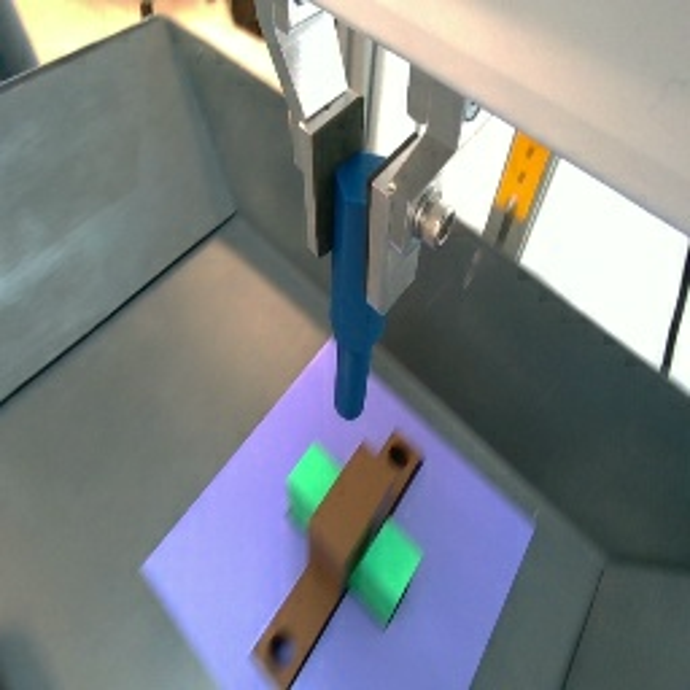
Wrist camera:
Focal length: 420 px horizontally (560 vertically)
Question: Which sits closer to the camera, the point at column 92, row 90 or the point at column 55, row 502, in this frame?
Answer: The point at column 55, row 502 is closer to the camera.

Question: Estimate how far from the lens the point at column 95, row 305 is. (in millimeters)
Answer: It's 491 millimetres away.

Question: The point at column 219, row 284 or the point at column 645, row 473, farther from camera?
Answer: The more distant is the point at column 219, row 284.

